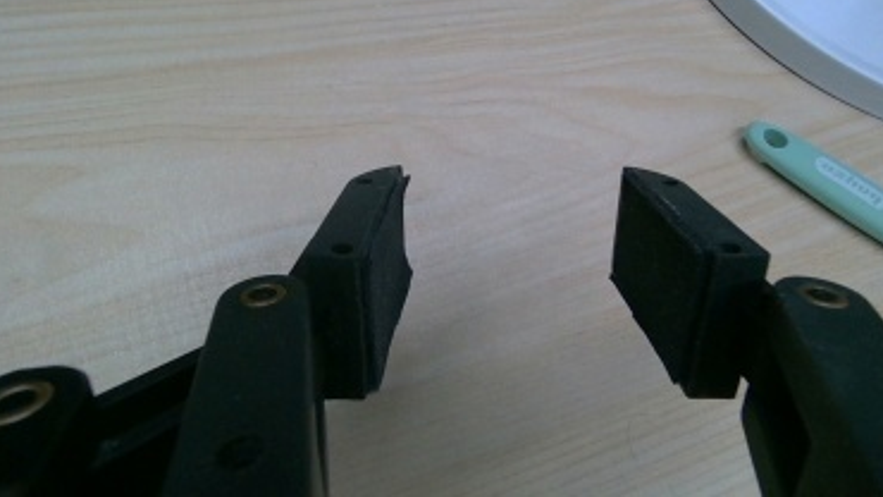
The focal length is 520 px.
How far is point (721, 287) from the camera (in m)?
0.076
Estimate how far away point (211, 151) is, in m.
0.139
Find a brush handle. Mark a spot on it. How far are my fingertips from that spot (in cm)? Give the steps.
Where the fingertips would meet: pixel (521, 245), depth: about 11.4 cm
Brush handle: pixel (824, 178), depth: about 16.2 cm
Ahead = object depth - fingertip depth = 16.2 - 11.4 = 4.8 cm
Right of the fingertips: about 10.0 cm
Down from the fingertips: about -1.8 cm
Distance = sqrt(ahead^2 + right^2 + down^2) = sqrt(4.8^2 + 10.0^2 + (-1.8)^2) = 11.2 cm
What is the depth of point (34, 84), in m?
0.140
